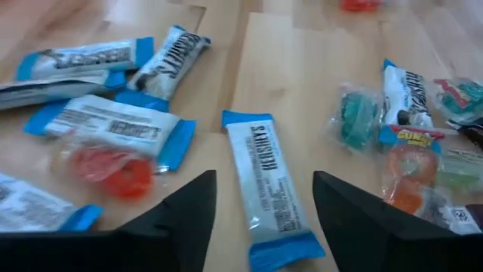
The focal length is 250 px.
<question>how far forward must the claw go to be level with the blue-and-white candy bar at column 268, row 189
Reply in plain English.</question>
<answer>Moving straight along its axis, the tool tip reaches the level of the blue-and-white candy bar at column 268, row 189 after 0.5 inches.</answer>
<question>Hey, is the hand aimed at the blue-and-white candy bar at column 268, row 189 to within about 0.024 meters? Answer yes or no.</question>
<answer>yes</answer>
